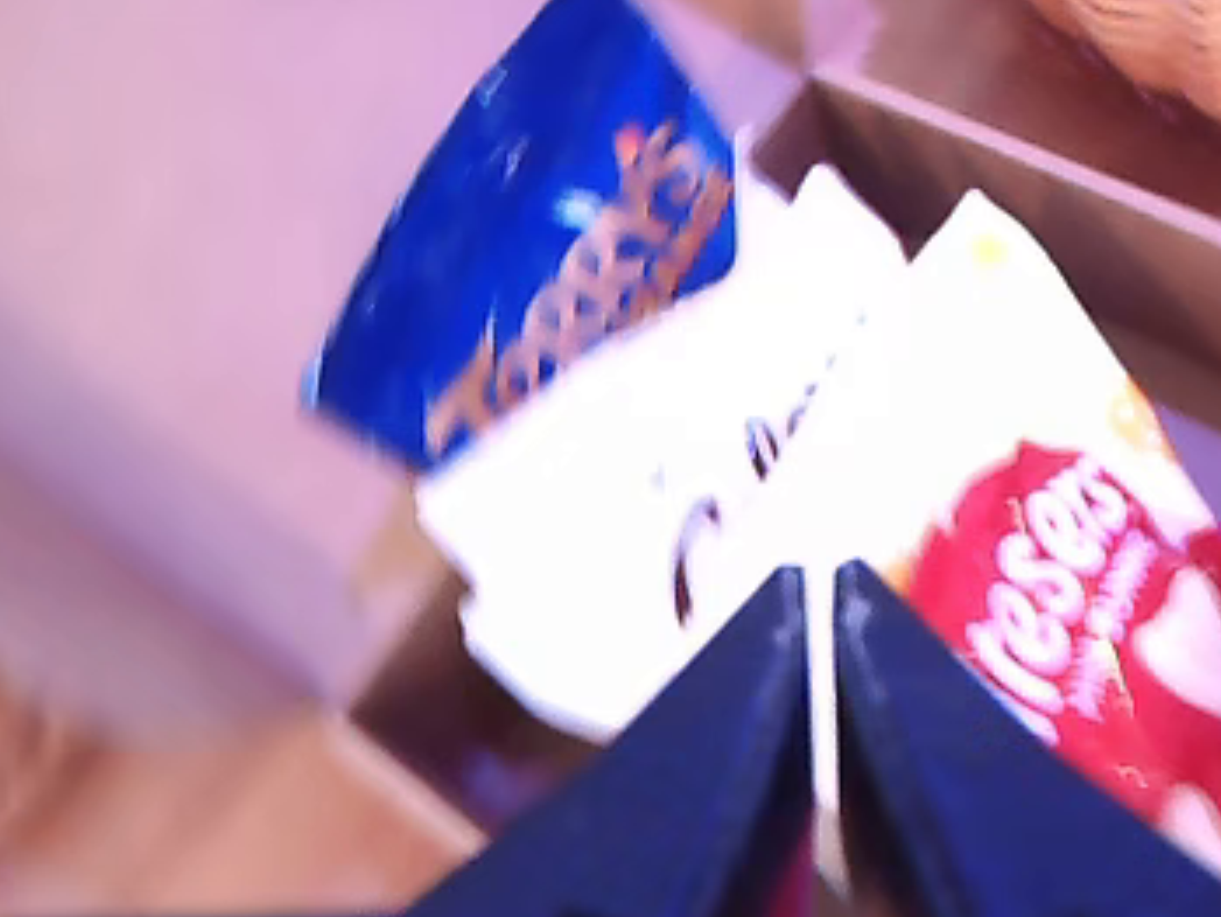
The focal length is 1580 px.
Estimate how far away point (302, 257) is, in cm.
39.0
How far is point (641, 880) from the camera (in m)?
0.08
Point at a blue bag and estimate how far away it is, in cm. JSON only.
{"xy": [568, 211], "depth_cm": 34.2}
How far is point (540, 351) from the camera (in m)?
0.34
